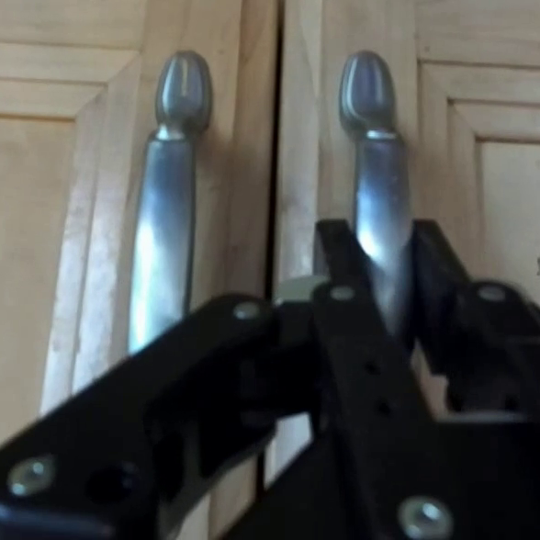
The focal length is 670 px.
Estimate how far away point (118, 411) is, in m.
0.094
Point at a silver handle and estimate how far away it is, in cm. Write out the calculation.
Pixel: (163, 244)
Endpoints: (138, 200), (194, 206)
Size in pixels = √((194 − 138)² + (206 − 200)²) = 56 px
True size ≈ 1.4 cm
Distance from the camera = focal length × true size / size in pixels = 670 × 1.4 / 56 = 16.7 cm
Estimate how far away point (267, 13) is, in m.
0.204
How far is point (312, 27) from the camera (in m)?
0.202
